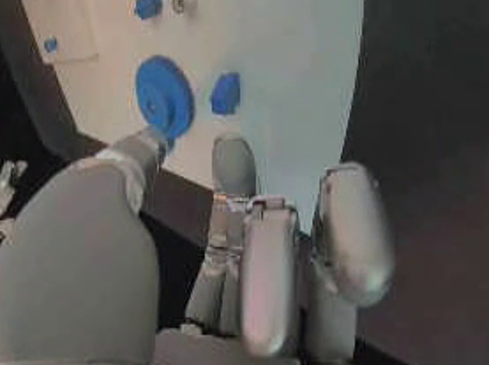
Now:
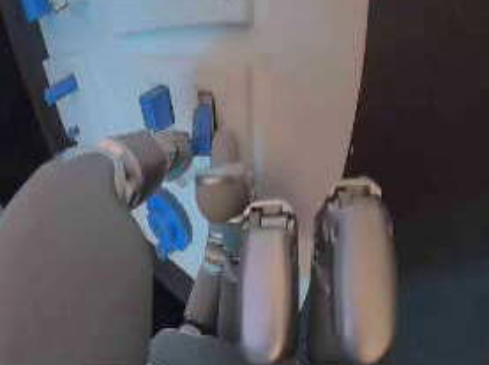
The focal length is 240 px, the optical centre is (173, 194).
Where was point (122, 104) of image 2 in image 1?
out of view
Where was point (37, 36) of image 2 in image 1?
out of view
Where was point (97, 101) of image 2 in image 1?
out of view
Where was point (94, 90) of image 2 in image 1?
out of view
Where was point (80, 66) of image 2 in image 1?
out of view
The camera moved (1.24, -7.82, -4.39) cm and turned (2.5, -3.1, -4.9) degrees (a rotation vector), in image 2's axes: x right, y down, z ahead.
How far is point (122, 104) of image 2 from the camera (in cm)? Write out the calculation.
Same point in image 1: out of view, so can't triangulate
Depth by eye ≈ 20.5 cm
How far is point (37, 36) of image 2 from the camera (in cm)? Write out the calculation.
Same point in image 1: out of view, so can't triangulate
Depth by eye ≈ 30.8 cm
